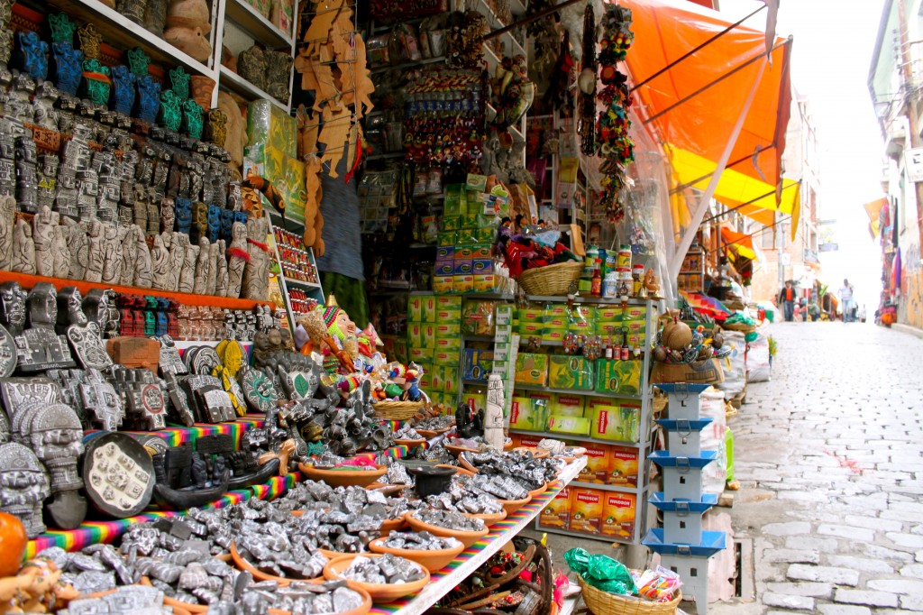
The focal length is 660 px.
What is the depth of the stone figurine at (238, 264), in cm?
320.7
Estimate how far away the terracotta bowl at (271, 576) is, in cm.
160.1
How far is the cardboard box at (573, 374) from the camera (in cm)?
501.6
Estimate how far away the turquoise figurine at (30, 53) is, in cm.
254.3
